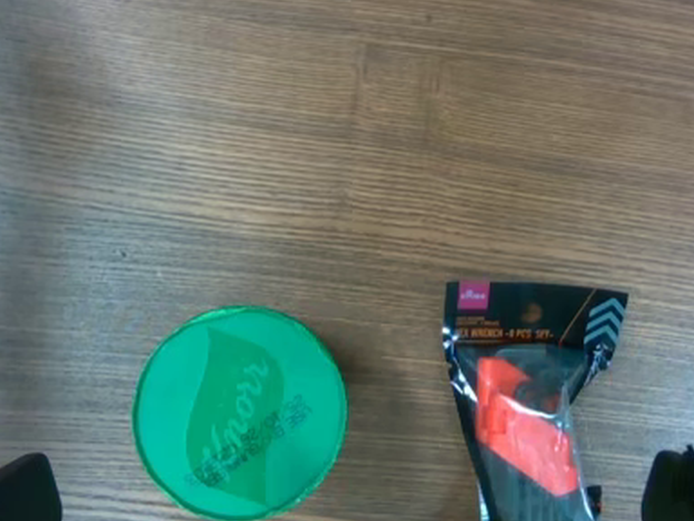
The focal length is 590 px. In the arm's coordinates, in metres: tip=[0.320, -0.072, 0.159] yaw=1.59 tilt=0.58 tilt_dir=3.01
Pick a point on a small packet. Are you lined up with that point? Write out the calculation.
Small packet: at (530, 331)
Going straight down, the gripper lands at: (321, 420)
Offset right in the image ≈ 0.099 m
Offset up in the image ≈ 0.030 m
Image right, in the arm's axes = (cos(yaw), sin(yaw)) = (cos(1.59), sin(1.59)) = (-0.019, 1.000)
Image up, in the arm's axes = (-sin(yaw), cos(yaw)) = (-1.000, -0.019)
Move = offset right × image right + offset up × image up = 0.099 × (-0.019, 1.000) + 0.030 × (-1.000, -0.019) = (-0.032, 0.098) m
Target = tip + move = (0.320, -0.072) + (-0.032, 0.098) = (0.288, 0.026) m
Distance to move = √((-0.032)² + 0.098²) = 0.103 m
Lined up (within 0.02 m)? 0.103 ≥ 0.02, so no
